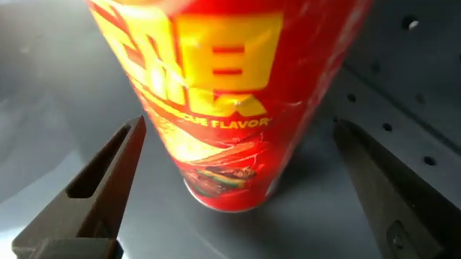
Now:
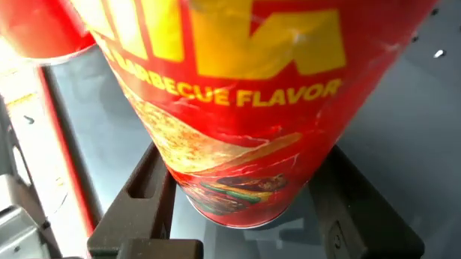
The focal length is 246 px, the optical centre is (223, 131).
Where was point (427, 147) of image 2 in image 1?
[318, 229]
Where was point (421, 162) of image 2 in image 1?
[308, 251]
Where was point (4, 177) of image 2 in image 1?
out of view
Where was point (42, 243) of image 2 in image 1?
out of view
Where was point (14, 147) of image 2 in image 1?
out of view
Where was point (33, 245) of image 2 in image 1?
out of view
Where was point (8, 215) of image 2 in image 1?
out of view
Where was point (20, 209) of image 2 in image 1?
out of view
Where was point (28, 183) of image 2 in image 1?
out of view
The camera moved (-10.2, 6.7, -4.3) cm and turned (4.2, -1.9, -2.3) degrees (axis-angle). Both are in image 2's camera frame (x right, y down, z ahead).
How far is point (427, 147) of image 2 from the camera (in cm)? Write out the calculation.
Match in image 1: (318, 229)
Lens distortion: small
Without the rotation = (318, 229) rotated by (-4.2, 1.9, 2.3) degrees = (326, 256)
Disparity in y = 256 - 147 = 109 px
Pixels from centre = 256 - 131 = 125 px
Depth = (focal length × move down - pixels from centre × move ahead) / disparity = (246 × 6.7 - 125 × (-4.3)) / 109 = (1648.2 - (-537.5)) / 109 = 2185.7 / 109 = 20.1 cm
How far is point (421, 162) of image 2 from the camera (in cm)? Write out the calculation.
Match in image 1: (308, 251)
Lens distortion: small
Without the rotation = (308, 251) rotated by (-4.2, 1.9, 2.3) degrees = (315, 280)
Disparity in y = 280 - 162 = 118 px
Pixels from centre = 280 - 131 = 149 px
Depth = (focal length × move down - pixels from centre × move ahead) / disparity = (246 × 6.7 - 149 × (-4.3)) / 118 = (1648.2 - (-640.7)) / 118 = 2288.9 / 118 = 19.4 cm
